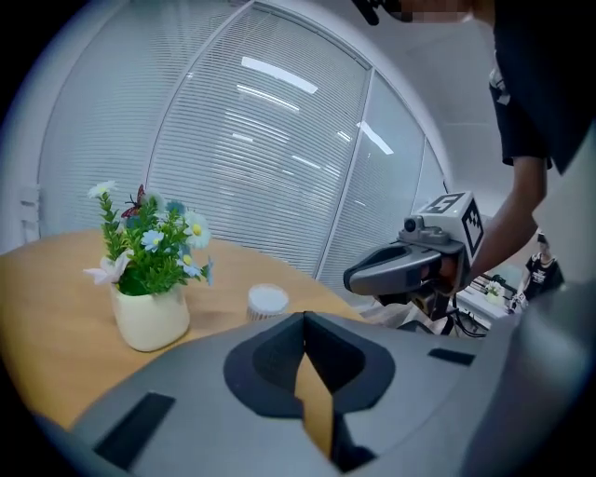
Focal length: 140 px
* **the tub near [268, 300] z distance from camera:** 177mm.
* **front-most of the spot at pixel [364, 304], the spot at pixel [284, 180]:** The spot at pixel [284, 180].
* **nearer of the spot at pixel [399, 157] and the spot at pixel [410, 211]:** The spot at pixel [399, 157].
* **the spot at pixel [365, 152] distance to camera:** 855mm.
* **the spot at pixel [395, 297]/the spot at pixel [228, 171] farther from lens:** The spot at pixel [228, 171].
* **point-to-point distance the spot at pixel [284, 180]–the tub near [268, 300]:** 658mm.
